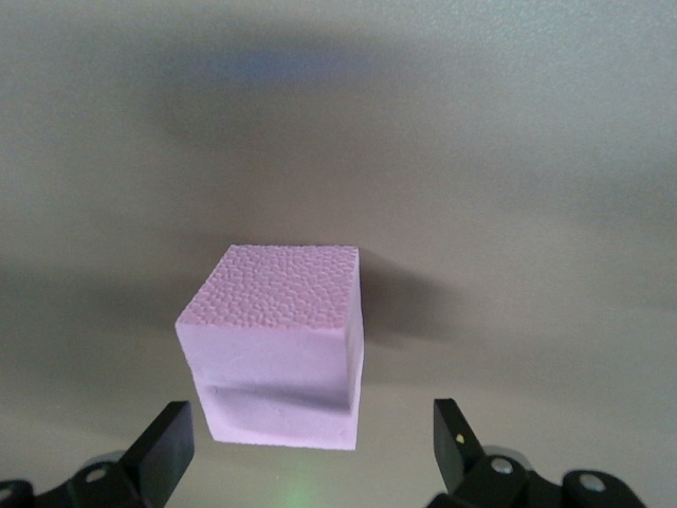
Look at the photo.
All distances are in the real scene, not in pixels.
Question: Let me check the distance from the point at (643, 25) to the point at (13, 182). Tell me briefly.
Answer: Just about 248 mm.

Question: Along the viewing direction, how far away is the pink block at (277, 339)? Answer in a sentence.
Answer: Its depth is about 127 mm.

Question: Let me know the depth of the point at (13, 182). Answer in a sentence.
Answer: It's about 179 mm away.

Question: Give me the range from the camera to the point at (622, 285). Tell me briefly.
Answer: 172 mm or so.

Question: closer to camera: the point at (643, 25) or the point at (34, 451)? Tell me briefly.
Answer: The point at (643, 25), by the look of it.

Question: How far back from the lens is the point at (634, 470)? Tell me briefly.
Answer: Maybe 228 mm.

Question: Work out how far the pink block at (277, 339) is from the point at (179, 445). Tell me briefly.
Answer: approx 53 mm

